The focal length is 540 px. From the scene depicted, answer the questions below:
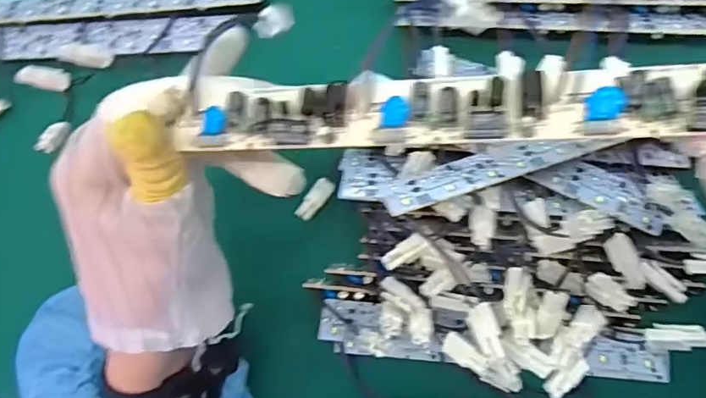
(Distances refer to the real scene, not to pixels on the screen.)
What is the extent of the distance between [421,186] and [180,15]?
202 mm

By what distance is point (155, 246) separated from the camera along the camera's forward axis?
0.209m

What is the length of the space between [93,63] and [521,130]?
0.882 feet

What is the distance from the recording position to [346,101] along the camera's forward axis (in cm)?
18.2

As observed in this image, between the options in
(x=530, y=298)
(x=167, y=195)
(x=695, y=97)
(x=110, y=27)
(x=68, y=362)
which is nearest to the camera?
(x=695, y=97)

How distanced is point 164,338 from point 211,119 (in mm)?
99

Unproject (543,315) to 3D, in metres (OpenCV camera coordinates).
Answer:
(0.090, 0.055, 0.255)

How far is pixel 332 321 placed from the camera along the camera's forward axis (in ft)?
1.082

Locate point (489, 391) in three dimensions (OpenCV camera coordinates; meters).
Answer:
(0.082, 0.115, 0.326)

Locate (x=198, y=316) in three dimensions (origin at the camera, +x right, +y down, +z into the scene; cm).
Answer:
(-6.6, 5.0, 23.7)

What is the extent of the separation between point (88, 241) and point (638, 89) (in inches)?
7.95

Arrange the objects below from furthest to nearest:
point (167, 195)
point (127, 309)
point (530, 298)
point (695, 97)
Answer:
point (530, 298), point (127, 309), point (167, 195), point (695, 97)

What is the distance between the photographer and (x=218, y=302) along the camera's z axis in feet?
0.826

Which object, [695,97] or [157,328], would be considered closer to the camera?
[695,97]

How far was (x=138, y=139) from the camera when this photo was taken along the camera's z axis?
173 millimetres

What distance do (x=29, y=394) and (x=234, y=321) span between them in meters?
0.115

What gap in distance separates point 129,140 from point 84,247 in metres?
0.067

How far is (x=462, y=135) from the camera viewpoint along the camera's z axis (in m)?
0.172

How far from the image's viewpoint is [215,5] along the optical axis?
13.62 inches

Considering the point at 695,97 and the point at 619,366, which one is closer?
the point at 695,97

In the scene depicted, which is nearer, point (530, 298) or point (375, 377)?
point (530, 298)

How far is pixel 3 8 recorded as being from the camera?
1.195ft

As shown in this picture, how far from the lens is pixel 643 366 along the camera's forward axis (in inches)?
11.85
